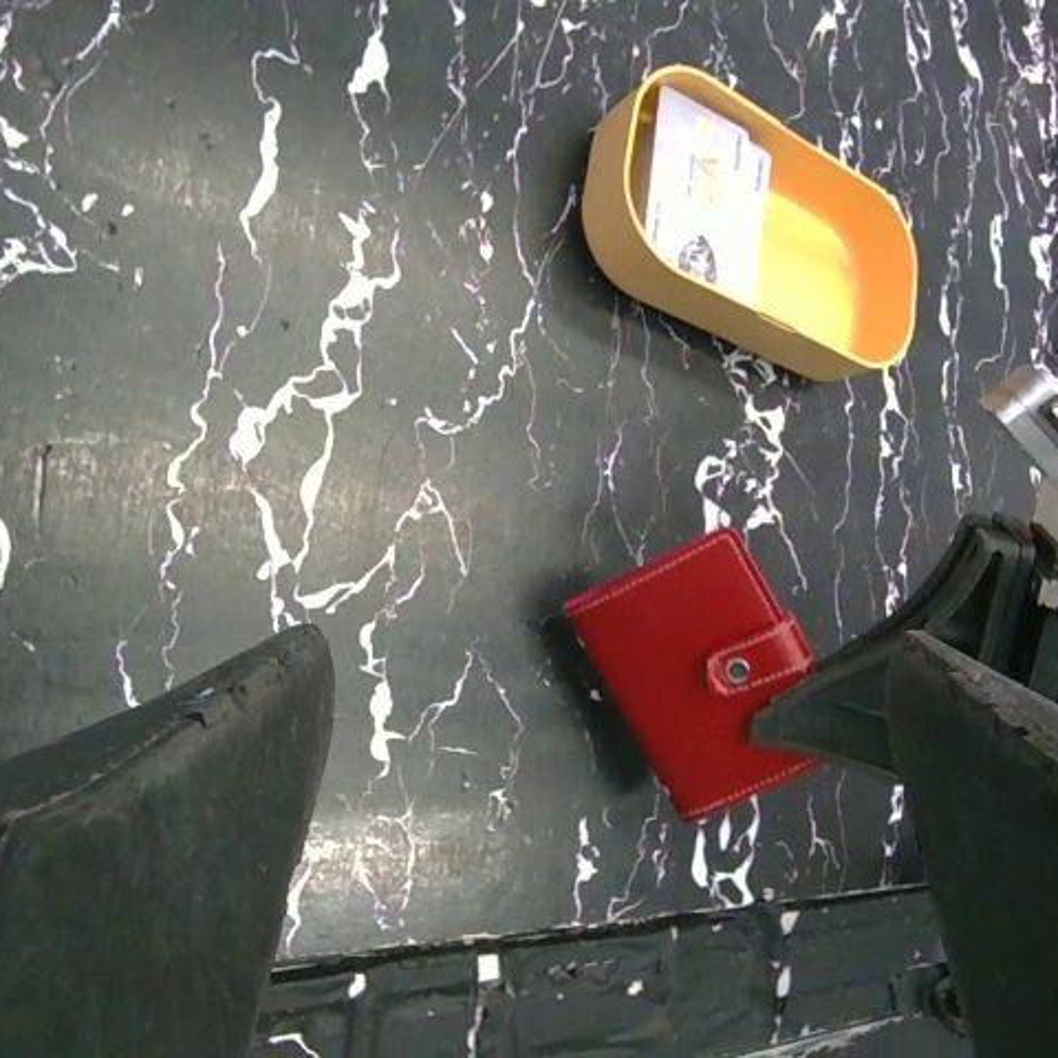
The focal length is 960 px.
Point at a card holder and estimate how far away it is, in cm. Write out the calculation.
Location: (695, 640)
Edges: (651, 563), (770, 785)
Size in the image = √((770 - 651)² + (785 - 563)²) = 252 px
Real size ≈ 10.4 cm
Distance = focal length · real size / size in the image = 960 · 10.4 / 252 = 39.6 cm
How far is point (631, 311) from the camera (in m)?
0.449
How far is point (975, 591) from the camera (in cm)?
34.3
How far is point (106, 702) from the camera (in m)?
0.310
